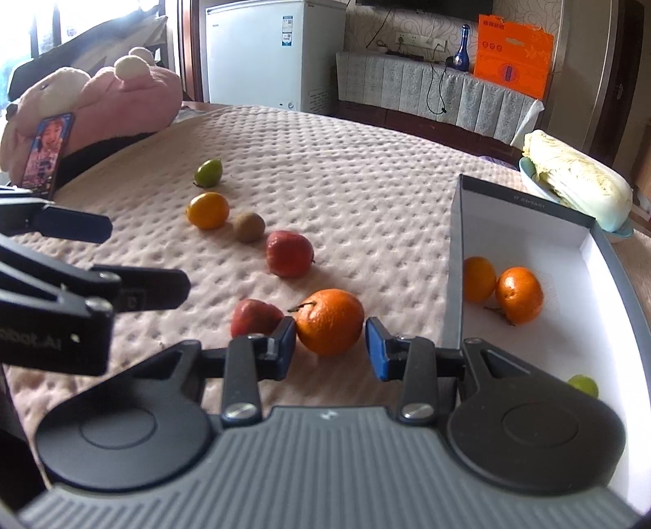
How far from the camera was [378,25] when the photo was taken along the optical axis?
1.671m

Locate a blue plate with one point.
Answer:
(623, 232)

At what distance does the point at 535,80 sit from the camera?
3.565ft

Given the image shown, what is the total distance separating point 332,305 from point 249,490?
0.103m

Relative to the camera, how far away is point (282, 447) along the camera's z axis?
0.045 m

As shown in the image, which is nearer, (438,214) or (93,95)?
(438,214)

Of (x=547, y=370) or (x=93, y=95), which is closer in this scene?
(x=547, y=370)

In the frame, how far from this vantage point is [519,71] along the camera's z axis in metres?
1.116

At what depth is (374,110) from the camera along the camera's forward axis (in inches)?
66.91

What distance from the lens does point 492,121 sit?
1.354 meters

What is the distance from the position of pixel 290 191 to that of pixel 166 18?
1.338m

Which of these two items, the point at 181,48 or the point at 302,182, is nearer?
the point at 302,182

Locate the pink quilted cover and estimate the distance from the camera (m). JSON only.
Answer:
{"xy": [366, 191], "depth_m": 0.315}

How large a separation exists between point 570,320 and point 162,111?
23.70 inches

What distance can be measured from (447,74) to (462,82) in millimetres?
90

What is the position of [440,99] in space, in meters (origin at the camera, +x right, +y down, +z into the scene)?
(0.606, -0.825, 1.439)

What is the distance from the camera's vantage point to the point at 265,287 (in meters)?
0.208

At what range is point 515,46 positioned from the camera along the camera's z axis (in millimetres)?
1036

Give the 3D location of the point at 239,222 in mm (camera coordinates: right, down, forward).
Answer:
(-72, -22, 233)
